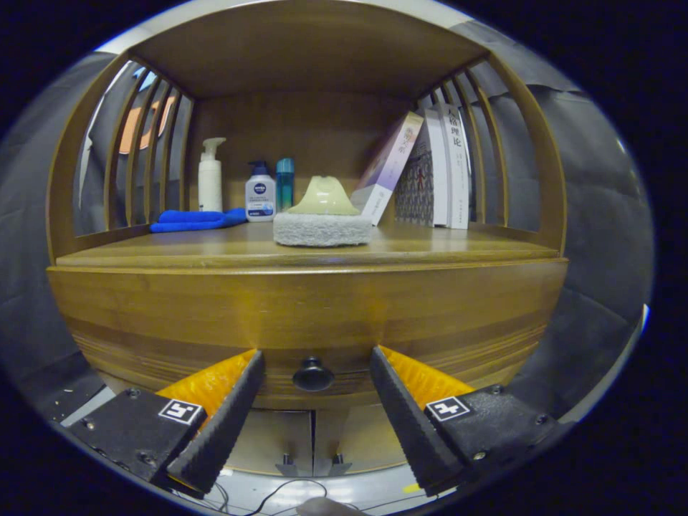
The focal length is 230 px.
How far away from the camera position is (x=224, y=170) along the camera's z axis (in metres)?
0.40

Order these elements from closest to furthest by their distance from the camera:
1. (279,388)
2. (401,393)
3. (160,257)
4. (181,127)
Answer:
(401,393) → (160,257) → (279,388) → (181,127)

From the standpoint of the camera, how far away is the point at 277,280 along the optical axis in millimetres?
121

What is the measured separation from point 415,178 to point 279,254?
0.35 meters

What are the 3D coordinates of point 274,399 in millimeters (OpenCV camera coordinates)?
(-50, 127, 141)

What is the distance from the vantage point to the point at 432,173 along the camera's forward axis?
32.6cm

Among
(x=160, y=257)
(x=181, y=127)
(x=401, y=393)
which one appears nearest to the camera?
(x=401, y=393)

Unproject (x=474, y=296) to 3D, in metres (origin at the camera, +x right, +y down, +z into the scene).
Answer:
(0.097, 0.031, 0.148)

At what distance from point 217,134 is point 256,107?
0.364ft

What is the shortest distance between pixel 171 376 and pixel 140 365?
0.04m

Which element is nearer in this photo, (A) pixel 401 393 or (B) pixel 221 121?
(A) pixel 401 393

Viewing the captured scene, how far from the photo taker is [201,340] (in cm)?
12.2

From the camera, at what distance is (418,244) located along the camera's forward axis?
6.61 inches

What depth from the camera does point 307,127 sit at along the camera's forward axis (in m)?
0.41

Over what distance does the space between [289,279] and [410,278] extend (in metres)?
0.07

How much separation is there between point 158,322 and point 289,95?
0.55 meters

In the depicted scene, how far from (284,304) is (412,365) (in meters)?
0.09

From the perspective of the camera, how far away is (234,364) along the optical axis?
0.11 metres

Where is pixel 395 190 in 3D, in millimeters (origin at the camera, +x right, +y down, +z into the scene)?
(119, -169, 485)

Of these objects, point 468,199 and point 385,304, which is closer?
point 385,304

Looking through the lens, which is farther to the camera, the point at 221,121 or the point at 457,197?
the point at 221,121

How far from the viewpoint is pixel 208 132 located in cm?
36.9

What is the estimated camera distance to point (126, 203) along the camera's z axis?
209 mm
